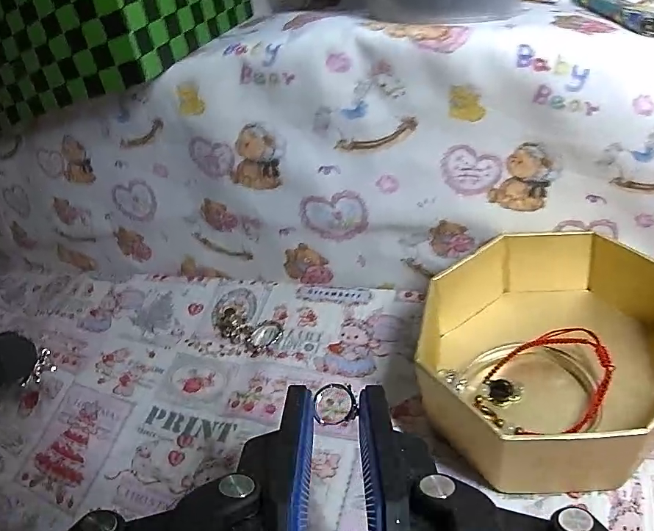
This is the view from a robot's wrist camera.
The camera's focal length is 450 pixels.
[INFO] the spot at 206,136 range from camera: 222 millimeters
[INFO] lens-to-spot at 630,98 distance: 145 millimeters
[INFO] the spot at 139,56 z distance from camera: 179 millimeters
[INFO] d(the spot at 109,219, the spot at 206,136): 115 millimeters
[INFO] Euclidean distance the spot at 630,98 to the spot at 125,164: 269 millimeters
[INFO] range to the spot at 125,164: 253 millimeters
